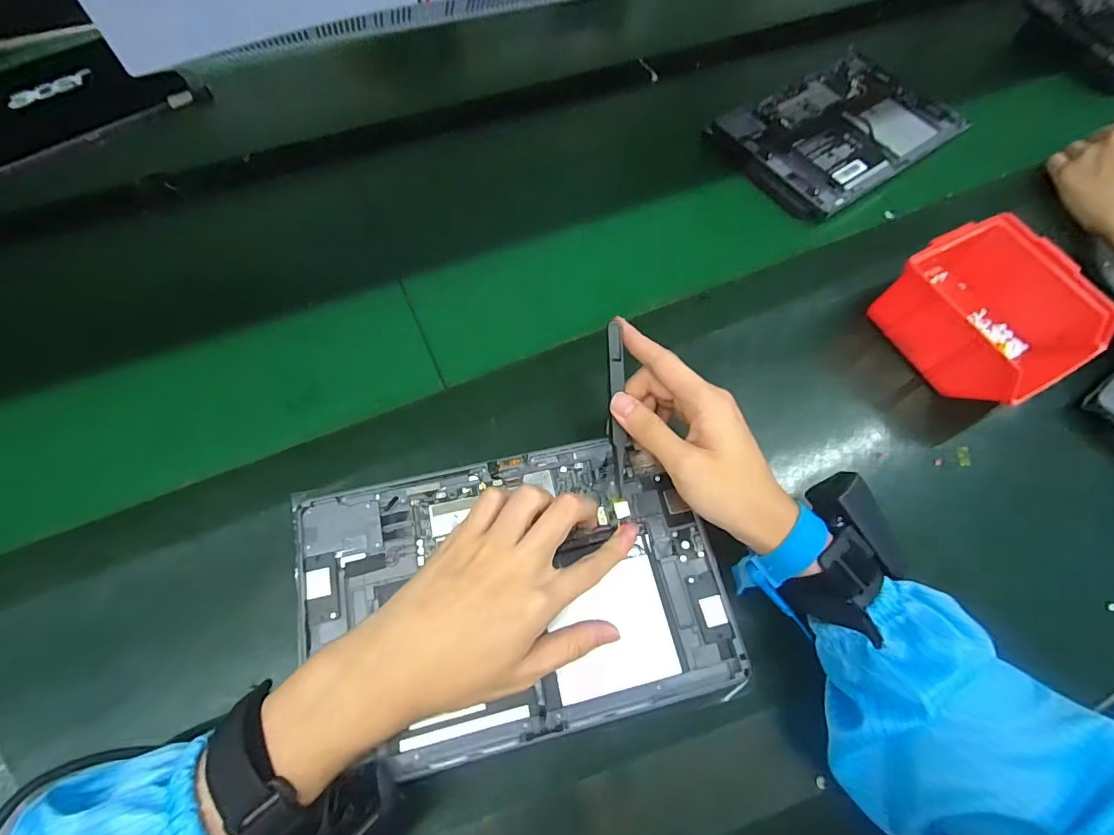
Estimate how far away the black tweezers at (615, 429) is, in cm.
31.0
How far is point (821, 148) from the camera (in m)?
0.54
